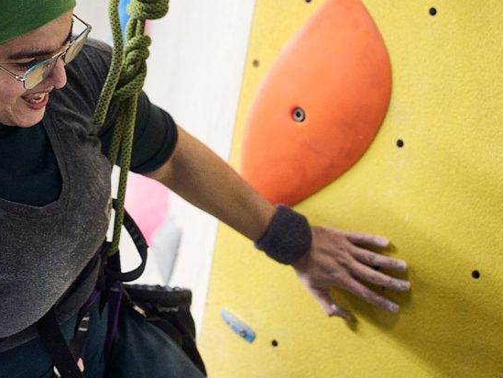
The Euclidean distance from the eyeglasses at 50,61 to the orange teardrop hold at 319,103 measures 2 feet.
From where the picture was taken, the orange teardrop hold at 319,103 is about 9 feet away.
